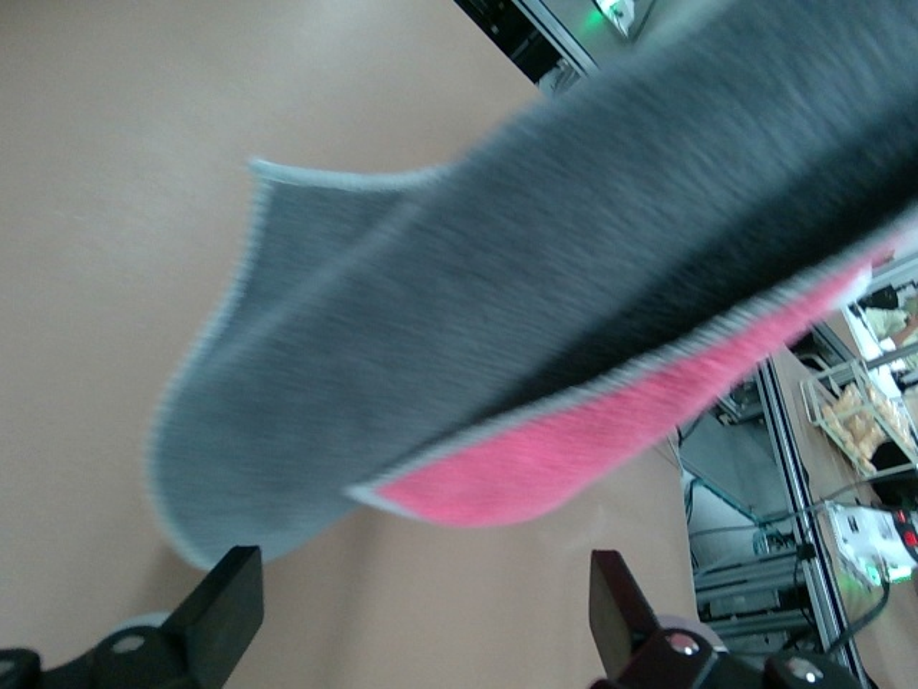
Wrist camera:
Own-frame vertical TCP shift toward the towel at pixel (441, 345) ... up
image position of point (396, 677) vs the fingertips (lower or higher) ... lower
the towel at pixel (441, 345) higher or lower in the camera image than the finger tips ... higher
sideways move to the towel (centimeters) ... right 0.5
